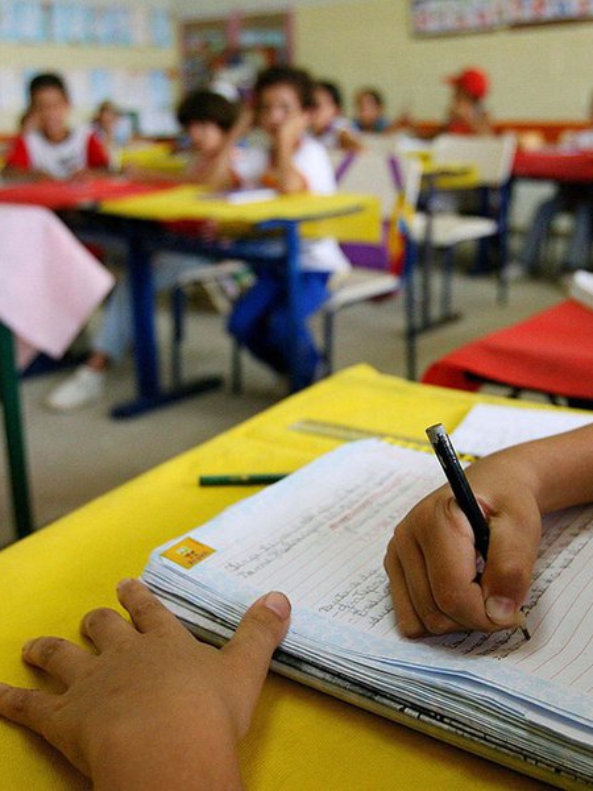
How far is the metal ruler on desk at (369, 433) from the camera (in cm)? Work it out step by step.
Edges: (290, 425), (478, 456)
True size ≈ 18.2 cm
Size in the image = √((478 − 290)² + (456 − 425)²) = 191 px
Focal length ≈ 860 px
Depth = focal length × true size ÷ size in the image = 860 × 18.2 ÷ 191 = 81.9 cm
